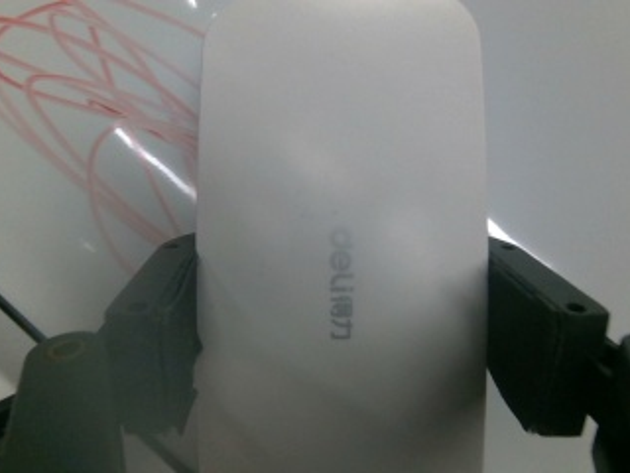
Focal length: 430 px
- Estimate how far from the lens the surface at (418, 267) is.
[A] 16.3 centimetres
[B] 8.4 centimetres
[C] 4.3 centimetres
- [B] 8.4 centimetres
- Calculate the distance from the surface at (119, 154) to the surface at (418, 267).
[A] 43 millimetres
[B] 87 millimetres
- [B] 87 millimetres
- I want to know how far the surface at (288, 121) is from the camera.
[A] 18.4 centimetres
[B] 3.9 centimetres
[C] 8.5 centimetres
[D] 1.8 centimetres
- [C] 8.5 centimetres
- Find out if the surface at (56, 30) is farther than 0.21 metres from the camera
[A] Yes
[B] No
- [B] No
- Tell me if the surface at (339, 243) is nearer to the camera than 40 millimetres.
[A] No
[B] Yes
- [A] No
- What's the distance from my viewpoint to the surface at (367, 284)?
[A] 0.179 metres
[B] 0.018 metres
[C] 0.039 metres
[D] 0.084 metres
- [D] 0.084 metres
